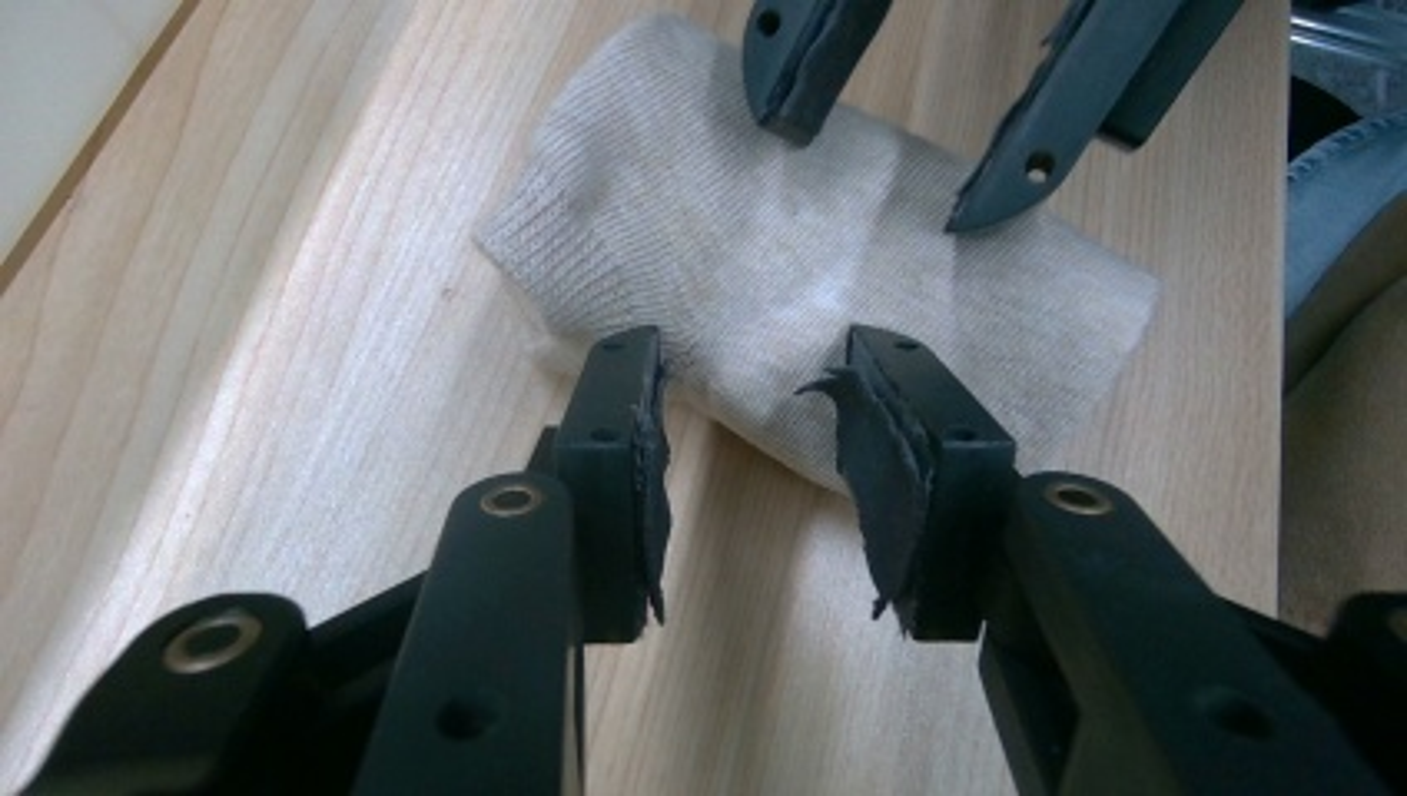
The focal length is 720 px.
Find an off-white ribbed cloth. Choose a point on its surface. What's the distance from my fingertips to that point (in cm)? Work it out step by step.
Where the fingertips would meet: at (765, 446), depth ≈ 11.4 cm
Off-white ribbed cloth: at (725, 237), depth ≈ 9.3 cm
Forward = object depth - fingertip depth = 9.3 - 11.4 = -2.1 cm
Right of the fingertips ≈ -0.7 cm
Down from the fingertips ≈ -2.8 cm
Distance = sqrt(forward^2 + right^2 + down^2) = sqrt((-2.1)^2 + (-0.7)^2 + (-2.8)^2) = 3.6 cm
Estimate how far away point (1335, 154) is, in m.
0.222
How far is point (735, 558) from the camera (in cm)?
12.4
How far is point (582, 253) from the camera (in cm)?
8.8
